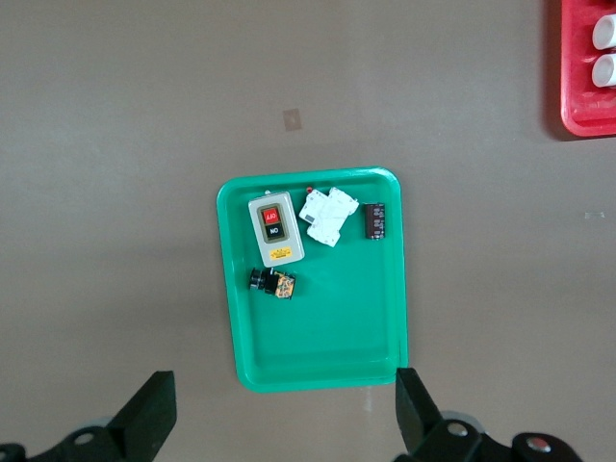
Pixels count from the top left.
<question>For someone standing behind the camera and looking the same way, is the red tray at (x=587, y=105) to their right or left?
a) right b) left</question>
<answer>a</answer>
<question>Would turning the camera left swing it toward or away from the red tray at (x=587, y=105)?
a) away from b) toward</question>
<answer>a</answer>
